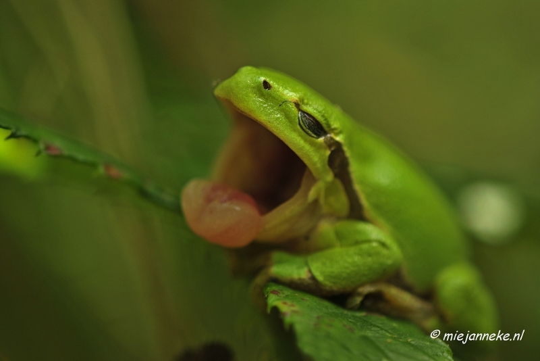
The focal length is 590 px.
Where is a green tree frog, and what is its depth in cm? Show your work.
Location: (333, 207)
Opposite edges: (214, 90), (495, 323)
Size in the image = sqrt((495 - 214)**2 + (323 - 90)**2) = 365 px
Real size ~ 4.0 cm
Depth = focal length * real size / size in the image = 590 * 4.0 / 365 = 6.5 cm
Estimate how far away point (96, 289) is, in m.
0.074
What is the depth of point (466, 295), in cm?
7.0
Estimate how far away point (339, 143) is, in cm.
6.1
